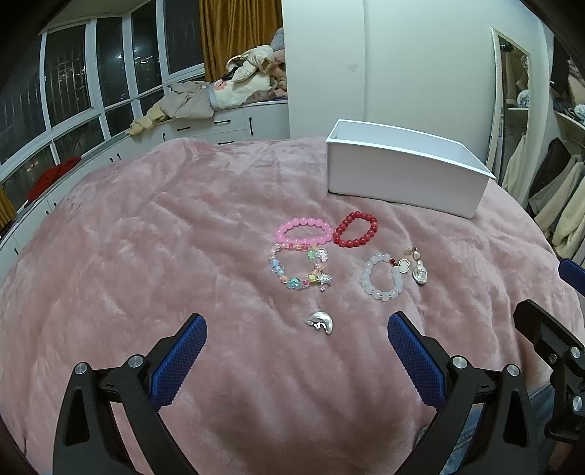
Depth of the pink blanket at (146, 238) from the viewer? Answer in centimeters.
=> Approx. 29.9cm
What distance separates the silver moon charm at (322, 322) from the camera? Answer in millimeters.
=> Approx. 215mm
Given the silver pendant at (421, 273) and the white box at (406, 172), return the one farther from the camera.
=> The white box
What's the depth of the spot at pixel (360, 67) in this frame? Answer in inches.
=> Approx. 29.7in
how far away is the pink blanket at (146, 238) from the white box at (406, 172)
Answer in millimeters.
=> Approx. 418mm
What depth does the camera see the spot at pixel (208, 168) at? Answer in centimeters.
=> Approx. 46.2cm
